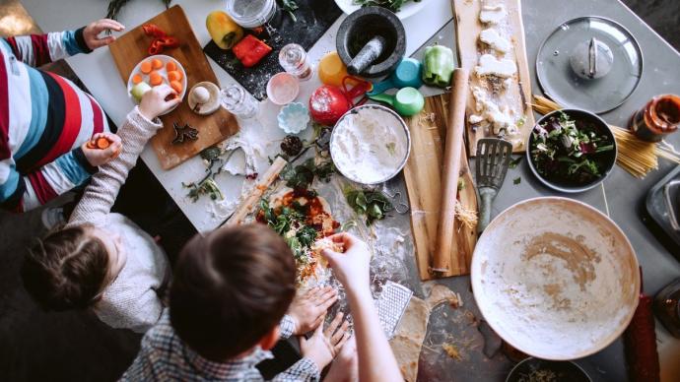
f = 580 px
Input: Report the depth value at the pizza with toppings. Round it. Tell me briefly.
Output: Depth: 123 cm.
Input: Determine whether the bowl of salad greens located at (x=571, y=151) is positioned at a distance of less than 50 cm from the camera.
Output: No.
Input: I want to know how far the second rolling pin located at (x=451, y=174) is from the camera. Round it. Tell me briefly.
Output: The second rolling pin located at (x=451, y=174) sits about 116 cm away.
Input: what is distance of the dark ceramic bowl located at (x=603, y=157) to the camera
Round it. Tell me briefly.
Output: Looks like 113 cm.
